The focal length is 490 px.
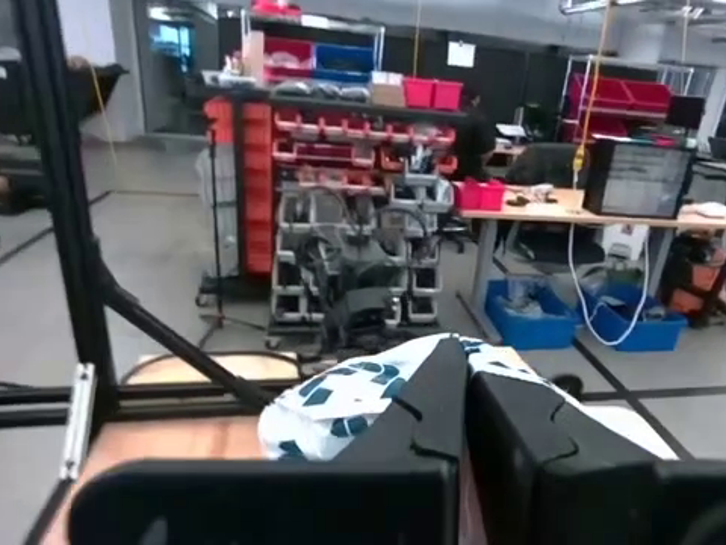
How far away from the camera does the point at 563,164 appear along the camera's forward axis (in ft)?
8.92

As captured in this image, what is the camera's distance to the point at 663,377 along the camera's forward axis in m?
2.37

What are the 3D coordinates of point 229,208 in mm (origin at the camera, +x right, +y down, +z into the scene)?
(-681, -331, 2613)

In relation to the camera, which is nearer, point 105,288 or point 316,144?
point 105,288

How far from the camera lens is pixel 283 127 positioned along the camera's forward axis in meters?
2.15

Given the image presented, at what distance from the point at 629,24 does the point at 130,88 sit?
196.55 inches

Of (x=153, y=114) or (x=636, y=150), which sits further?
(x=153, y=114)

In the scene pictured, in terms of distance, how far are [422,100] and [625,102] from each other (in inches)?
104.16

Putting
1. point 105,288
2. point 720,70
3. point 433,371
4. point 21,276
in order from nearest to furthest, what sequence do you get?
point 433,371 → point 105,288 → point 21,276 → point 720,70

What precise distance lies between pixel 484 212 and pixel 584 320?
95.1cm

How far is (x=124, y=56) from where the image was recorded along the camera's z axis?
16.278ft

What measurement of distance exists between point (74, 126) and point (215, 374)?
382mm

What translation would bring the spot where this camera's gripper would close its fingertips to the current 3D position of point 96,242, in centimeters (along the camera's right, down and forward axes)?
(-37.3, -5.8, 57.9)

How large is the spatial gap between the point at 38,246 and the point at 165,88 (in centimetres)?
239.6

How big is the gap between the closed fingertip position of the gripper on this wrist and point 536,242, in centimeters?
286.7

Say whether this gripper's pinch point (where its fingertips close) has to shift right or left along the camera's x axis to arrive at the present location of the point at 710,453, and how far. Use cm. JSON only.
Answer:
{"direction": "right", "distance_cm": 143.2}

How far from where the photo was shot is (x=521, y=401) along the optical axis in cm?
7.1

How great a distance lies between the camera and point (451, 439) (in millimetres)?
62

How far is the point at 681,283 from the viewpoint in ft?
9.27

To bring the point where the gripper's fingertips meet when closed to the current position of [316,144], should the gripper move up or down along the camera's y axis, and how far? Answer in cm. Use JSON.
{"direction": "up", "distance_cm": 58.3}

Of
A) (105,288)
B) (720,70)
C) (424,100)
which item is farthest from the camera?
(720,70)

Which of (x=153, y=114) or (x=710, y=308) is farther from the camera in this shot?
(x=153, y=114)

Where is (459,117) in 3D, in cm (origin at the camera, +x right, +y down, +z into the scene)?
(42.4, -67.9, 212.1)

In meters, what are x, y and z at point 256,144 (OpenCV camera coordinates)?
(-0.512, -0.623, 2.456)

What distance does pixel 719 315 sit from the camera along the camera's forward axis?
114.78 inches

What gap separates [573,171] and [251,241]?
183.5 centimetres

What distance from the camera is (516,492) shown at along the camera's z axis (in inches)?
2.56
